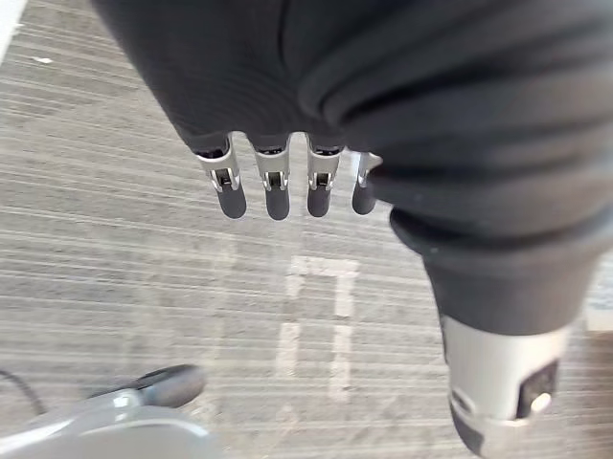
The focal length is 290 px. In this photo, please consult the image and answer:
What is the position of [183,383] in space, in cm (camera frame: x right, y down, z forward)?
(-21.3, 23.9, 47.0)

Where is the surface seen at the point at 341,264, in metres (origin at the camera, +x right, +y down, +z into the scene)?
(0.061, 0.063, 0.665)

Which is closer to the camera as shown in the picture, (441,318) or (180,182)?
(441,318)

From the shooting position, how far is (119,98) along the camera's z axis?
60.9cm

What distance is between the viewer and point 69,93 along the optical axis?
1.913 feet

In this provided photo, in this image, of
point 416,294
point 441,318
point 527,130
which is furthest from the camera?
point 416,294

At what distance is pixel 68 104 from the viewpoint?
22.78 inches

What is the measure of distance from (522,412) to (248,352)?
55.2 cm

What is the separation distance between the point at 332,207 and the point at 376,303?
246 millimetres

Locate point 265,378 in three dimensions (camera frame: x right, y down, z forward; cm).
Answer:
(-9.5, 27.5, 56.4)

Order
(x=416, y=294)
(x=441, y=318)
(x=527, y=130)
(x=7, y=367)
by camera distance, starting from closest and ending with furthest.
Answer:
(x=527, y=130), (x=441, y=318), (x=7, y=367), (x=416, y=294)

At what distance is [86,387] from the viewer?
486 millimetres

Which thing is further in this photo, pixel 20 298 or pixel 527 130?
pixel 20 298

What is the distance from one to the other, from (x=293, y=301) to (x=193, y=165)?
360mm

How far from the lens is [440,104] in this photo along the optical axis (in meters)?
0.047

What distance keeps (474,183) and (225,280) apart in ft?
1.902

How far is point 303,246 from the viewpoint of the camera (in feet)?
2.125

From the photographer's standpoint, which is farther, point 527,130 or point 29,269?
point 29,269

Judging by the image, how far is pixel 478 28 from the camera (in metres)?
0.038

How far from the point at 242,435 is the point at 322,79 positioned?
630 millimetres

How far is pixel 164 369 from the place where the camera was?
51.6 cm

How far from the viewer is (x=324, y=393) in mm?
590

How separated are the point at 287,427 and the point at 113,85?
782mm
